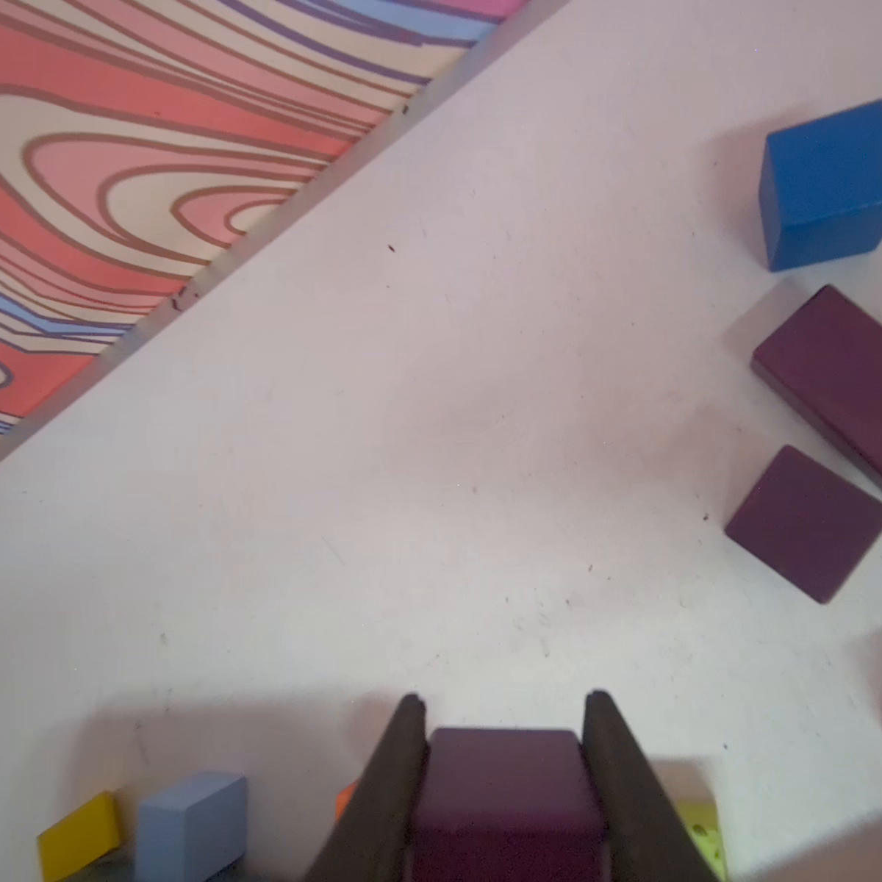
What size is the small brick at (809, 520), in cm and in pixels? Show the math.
True size ≈ 2.9 cm
Edges: (774, 569), (840, 478)
Size in the image = √((840 - 774)² + (569 - 478)²) = 112 px
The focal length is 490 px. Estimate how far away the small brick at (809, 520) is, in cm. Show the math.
Distance = focal length · true size / size in the image = 490 · 2.9 / 112 = 12.7 cm
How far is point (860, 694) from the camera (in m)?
0.15
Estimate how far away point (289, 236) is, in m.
0.27
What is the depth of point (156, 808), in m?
0.21
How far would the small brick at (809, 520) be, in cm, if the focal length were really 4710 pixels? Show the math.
Distance = focal length · true size / size in the image = 4710 · 2.9 / 112 = 122.0 cm
